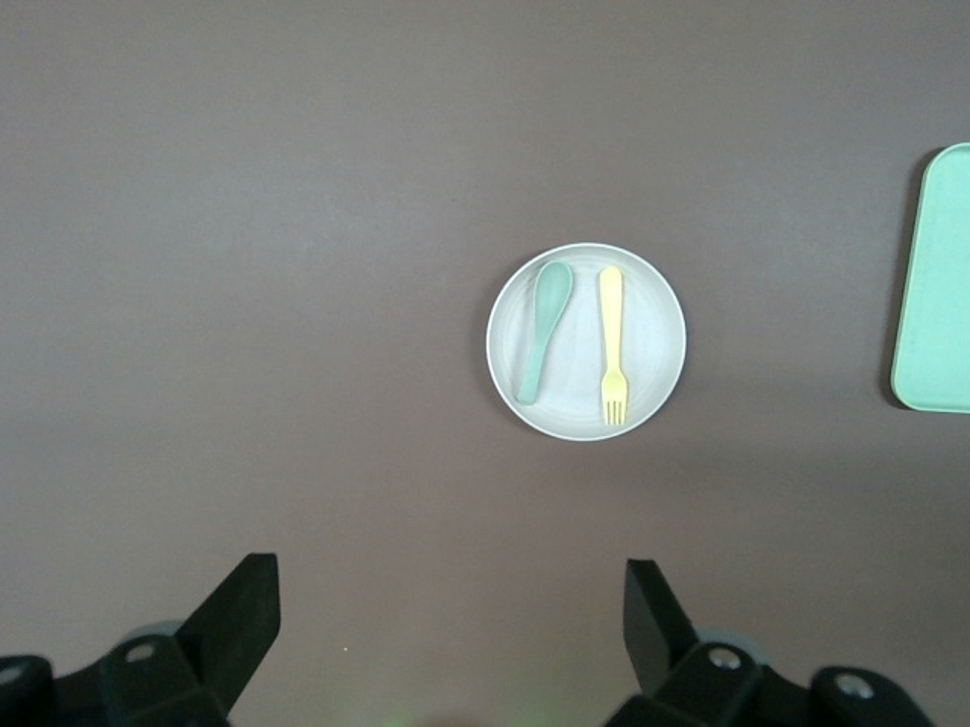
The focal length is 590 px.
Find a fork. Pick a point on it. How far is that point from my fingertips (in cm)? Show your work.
Where the fingertips would meet: at (452, 591), depth ≈ 16.4 cm
Fork: at (611, 279), depth ≈ 59.6 cm
Forward = object depth - fingertip depth = 59.6 - 16.4 = 43.2 cm
Right of the fingertips ≈ 13.4 cm
Down from the fingertips ≈ -15.4 cm
Distance = √(forward² + right² + down²) = √(43.2² + 13.4² + (-15.4)²) = 47.8 cm
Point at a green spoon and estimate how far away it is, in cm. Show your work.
Pixel: (553, 283)
Opposite edges: (516, 400), (561, 262)
Size in the image = √((561 - 516)² + (400 - 262)²) = 145 px
Physical size ≈ 14.8 cm
Depth = focal length × physical size / size in the image = 590 × 14.8 / 145 = 60.2 cm
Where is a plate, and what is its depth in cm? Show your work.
Pixel: (567, 409)
Opposite edges: (487, 341), (685, 341)
Size in the image = 685 - 487 = 198 px
Physical size ≈ 20.2 cm
Depth = focal length × physical size / size in the image = 590 × 20.2 / 198 = 60.2 cm
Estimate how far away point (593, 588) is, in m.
0.646
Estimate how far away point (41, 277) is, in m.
0.613
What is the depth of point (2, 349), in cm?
62.4
